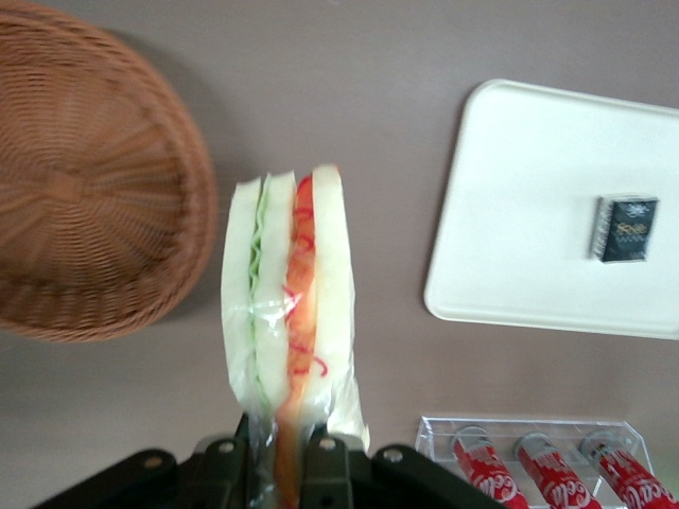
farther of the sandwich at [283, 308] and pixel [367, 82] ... Pixel [367, 82]
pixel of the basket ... [85, 180]
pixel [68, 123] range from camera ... 374 millimeters
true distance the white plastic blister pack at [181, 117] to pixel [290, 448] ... Not visible
